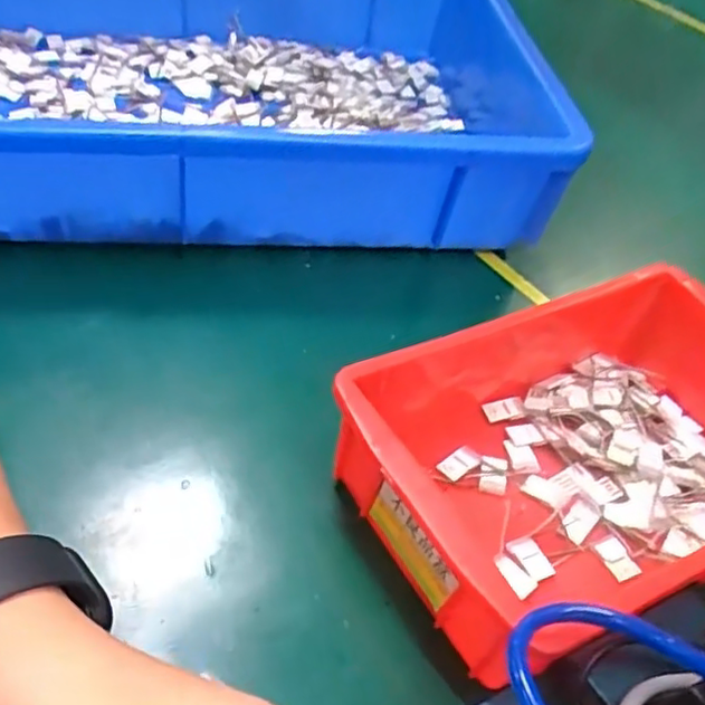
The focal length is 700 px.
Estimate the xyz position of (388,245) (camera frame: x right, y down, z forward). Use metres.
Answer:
(0.019, -0.061, 0.441)

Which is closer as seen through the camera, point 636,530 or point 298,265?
point 636,530

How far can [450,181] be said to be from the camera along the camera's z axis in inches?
16.10

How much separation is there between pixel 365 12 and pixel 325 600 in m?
0.527

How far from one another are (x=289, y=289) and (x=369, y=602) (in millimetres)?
192

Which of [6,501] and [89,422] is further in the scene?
[89,422]

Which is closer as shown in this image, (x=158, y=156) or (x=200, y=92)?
(x=158, y=156)

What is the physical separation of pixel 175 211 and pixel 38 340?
104 mm

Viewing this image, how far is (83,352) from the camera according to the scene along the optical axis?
1.162 feet

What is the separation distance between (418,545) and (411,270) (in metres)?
0.203

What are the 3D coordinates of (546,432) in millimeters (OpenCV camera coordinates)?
(91, 40, 344)

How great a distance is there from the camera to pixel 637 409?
1.191 ft

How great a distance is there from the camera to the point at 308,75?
563 millimetres

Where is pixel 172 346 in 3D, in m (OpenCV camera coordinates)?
(-0.095, -0.002, 0.363)

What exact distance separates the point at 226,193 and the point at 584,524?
245 mm

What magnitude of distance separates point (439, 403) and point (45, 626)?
0.690 feet

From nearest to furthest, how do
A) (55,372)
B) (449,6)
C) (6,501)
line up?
(6,501), (55,372), (449,6)

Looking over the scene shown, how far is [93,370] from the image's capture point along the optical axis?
349mm

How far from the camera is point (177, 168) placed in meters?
0.367

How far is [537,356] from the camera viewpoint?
14.25 inches

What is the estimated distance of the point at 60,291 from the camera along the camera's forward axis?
383 millimetres

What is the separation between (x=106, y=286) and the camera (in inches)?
15.31

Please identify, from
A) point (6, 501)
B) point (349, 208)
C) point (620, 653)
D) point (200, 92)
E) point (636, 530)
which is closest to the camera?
point (6, 501)
